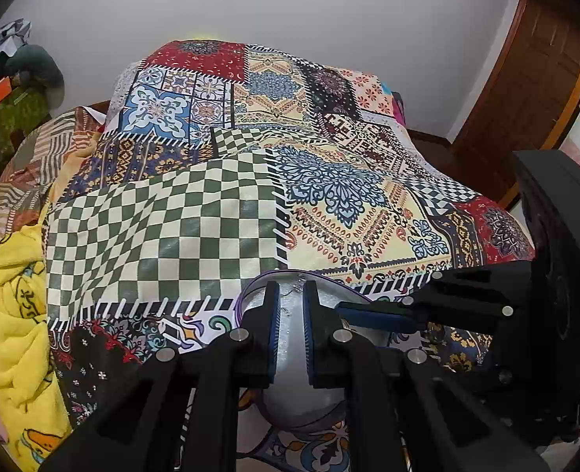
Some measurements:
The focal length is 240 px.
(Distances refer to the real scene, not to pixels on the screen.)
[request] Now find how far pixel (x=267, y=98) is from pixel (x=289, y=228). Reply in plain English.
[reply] The direct distance between pixel (x=289, y=228) and pixel (x=267, y=98) works out to 0.377 m.
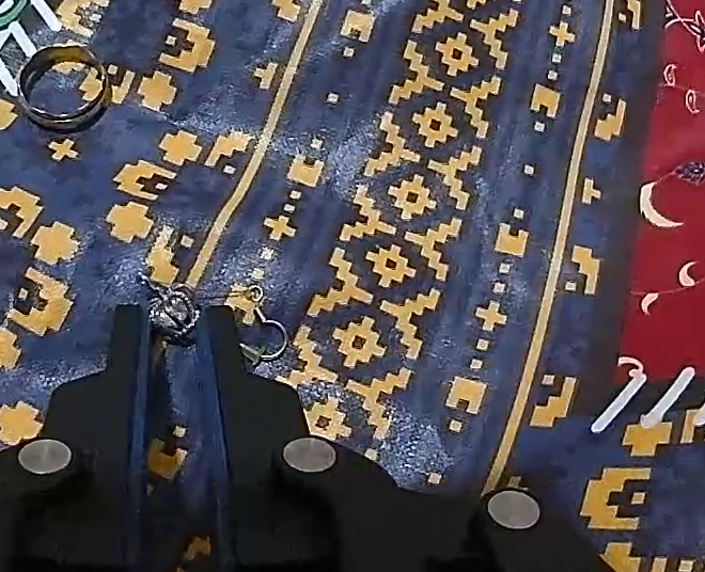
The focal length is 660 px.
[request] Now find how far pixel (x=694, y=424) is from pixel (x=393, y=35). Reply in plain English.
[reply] The direct distance between pixel (x=393, y=35) and pixel (x=694, y=424) works out to 0.106 m.
